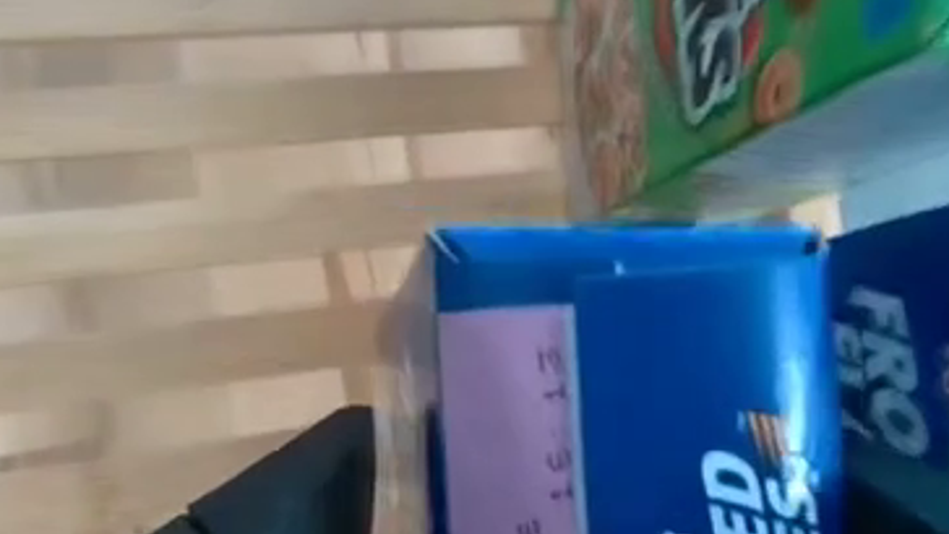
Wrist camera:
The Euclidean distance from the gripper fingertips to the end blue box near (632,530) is 0.032 m.
